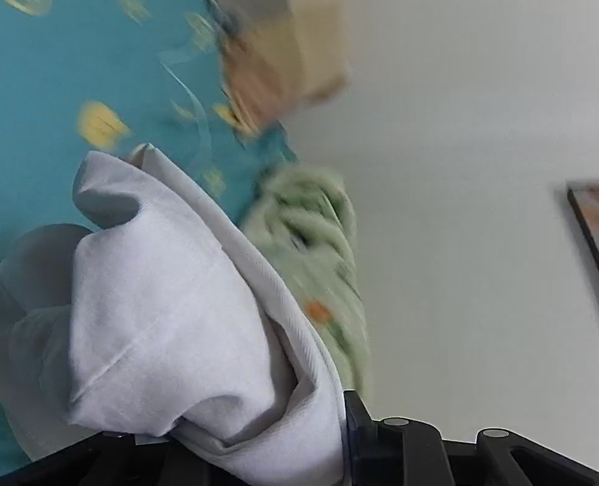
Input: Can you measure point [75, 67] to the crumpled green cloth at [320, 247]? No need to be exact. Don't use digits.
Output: Twenty-one inches
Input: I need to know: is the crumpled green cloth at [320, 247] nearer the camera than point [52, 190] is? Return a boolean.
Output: False
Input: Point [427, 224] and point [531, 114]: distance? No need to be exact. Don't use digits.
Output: Twenty-five inches
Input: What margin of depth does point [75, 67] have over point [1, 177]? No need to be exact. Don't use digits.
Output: Five inches
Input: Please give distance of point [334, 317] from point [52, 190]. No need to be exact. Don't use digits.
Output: Nineteen inches
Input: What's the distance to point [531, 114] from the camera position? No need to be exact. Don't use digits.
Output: Fifty-six inches
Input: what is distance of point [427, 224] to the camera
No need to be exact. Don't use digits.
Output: Fifty inches
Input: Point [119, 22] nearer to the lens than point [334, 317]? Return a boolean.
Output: True
